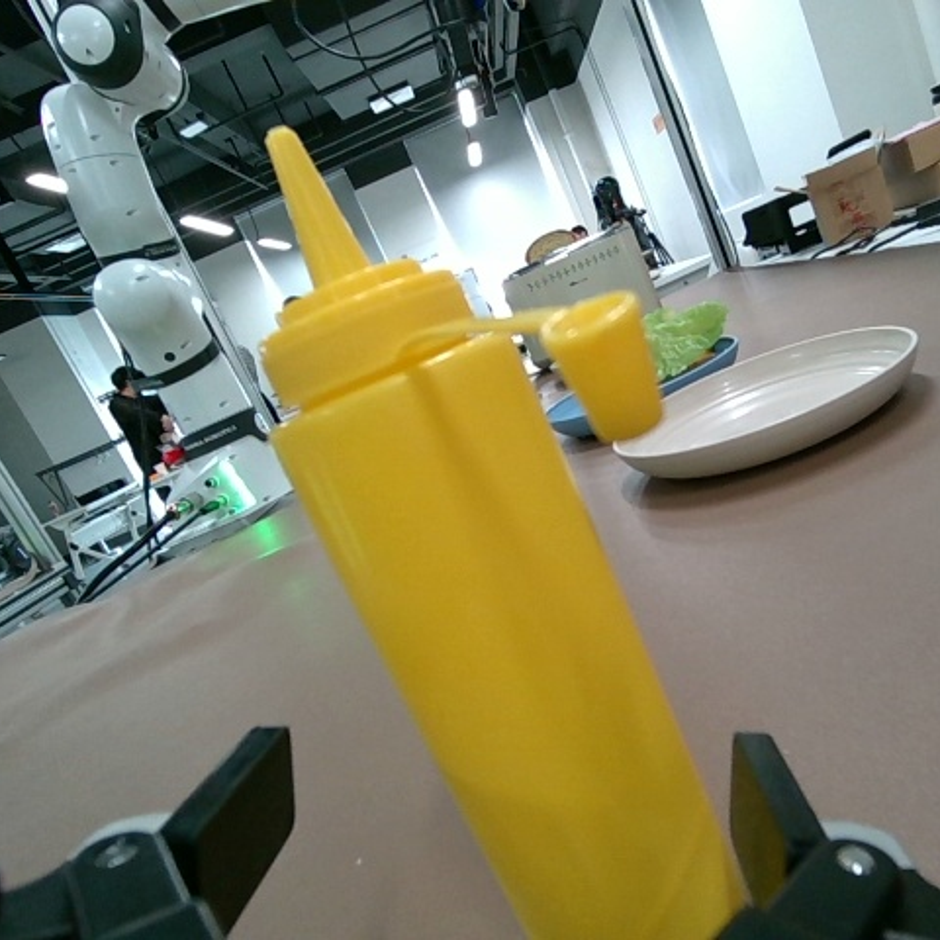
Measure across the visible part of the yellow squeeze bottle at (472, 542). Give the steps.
Real size ≈ 4.4 cm
Opposite edges: (353, 600), (576, 493)
Apparent size = √((576 - 353)² + (600 - 493)²) = 247 px
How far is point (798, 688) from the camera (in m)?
0.229
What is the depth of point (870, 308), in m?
0.716
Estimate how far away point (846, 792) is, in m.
0.183
